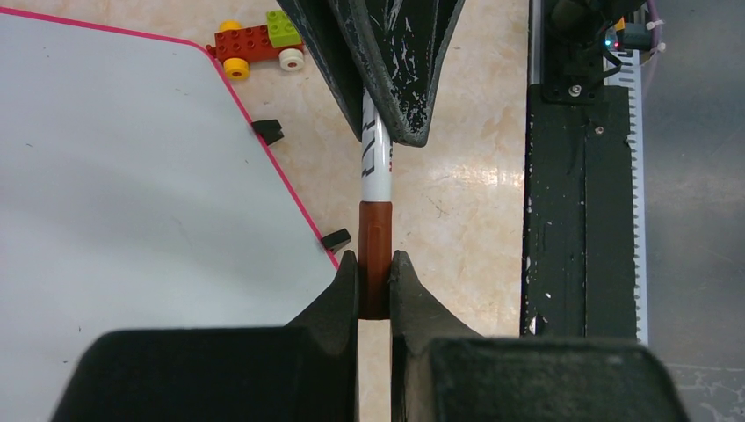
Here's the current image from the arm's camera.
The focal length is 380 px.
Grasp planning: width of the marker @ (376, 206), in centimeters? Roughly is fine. 1 centimeter
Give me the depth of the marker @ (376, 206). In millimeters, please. Its depth is about 124 millimeters.
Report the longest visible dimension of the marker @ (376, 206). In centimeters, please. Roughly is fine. Around 7 centimeters long.
